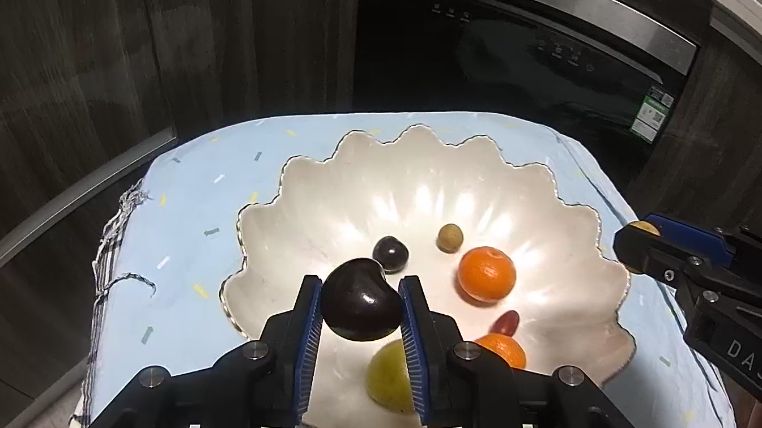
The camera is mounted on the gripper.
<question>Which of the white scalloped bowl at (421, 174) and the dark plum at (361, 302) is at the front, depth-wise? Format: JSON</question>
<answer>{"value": "dark plum"}</answer>
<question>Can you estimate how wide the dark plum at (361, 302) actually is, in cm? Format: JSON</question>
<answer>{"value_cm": 2.4}</answer>
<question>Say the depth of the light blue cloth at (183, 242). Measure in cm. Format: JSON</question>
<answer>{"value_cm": 28.0}</answer>
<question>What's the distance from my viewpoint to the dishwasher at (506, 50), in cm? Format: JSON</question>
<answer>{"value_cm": 48.0}</answer>
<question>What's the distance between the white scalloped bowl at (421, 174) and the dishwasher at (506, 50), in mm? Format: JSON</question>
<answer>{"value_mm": 326}</answer>
